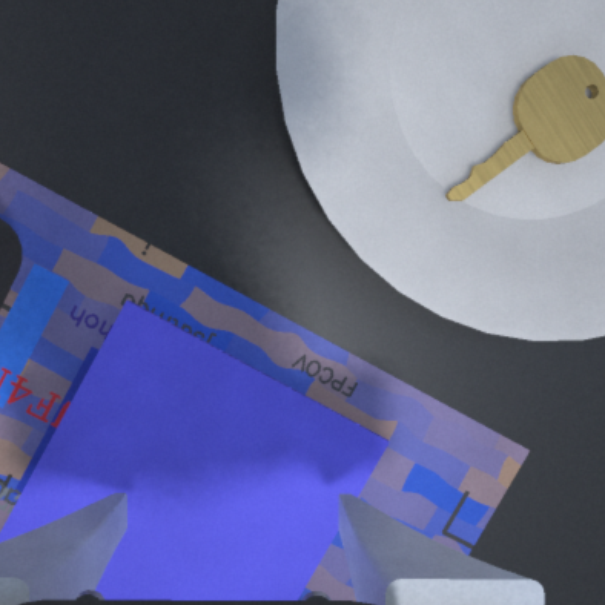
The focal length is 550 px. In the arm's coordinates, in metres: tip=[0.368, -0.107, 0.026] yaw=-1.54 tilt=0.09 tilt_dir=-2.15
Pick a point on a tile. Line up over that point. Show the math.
Tile: pixel (198, 469)
Going straight down, the gripper lands at: (232, 482)
Offset right in the picture ≈ -0.010 m
Offset up in the picture ≈ 0.004 m
Picture right, in the arm's axes = (cos(yaw), sin(yaw)) = (cos(-1.54), sin(-1.54)) = (0.031, -1.000)
Picture up, in the arm's axes = (-sin(yaw), cos(yaw)) = (1.000, 0.031)
Move = offset right × picture right + offset up × picture up = -0.010 × (0.031, -1.000) + 0.004 × (1.000, 0.031) = (0.004, 0.010) m
New position = tip + move = (0.368, -0.107) + (0.004, 0.010) = (0.372, -0.097) m
Length of the move = √(0.004² + 0.010²) = 0.011 m
Lined up before the move (within 0.02 m)? 0.011 < 0.02, so yes
